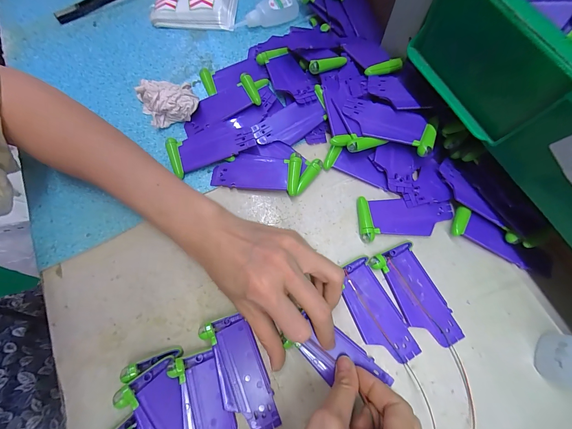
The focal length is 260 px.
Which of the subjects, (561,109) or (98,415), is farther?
(98,415)

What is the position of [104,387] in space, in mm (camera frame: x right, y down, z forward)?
(-151, 143, 221)

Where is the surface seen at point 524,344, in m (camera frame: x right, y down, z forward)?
(0.199, 0.108, 0.219)

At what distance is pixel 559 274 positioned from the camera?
0.747ft

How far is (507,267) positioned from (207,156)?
305 mm

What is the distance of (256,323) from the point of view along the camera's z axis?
0.211 m

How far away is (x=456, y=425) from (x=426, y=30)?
1.043 feet

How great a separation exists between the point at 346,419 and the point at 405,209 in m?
0.177

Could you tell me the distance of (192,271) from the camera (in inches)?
9.72

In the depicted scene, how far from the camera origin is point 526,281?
0.763ft

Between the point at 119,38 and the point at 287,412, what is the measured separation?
0.451 meters

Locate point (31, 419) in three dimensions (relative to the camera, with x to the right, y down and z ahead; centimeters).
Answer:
(-24.0, 19.2, 25.2)

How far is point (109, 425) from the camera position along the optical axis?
8.41 inches

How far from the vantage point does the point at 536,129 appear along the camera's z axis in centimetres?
16.8

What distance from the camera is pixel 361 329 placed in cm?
22.5

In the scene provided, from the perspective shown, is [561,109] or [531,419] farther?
[531,419]

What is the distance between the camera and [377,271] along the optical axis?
24.0cm

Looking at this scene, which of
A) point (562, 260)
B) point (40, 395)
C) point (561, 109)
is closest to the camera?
point (561, 109)

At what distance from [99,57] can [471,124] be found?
0.415 metres

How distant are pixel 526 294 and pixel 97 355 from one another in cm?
37.5

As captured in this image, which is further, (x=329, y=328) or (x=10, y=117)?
(x=10, y=117)

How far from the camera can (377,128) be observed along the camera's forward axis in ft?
0.833

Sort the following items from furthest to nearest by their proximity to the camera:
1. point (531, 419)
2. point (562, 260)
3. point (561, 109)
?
point (562, 260), point (531, 419), point (561, 109)
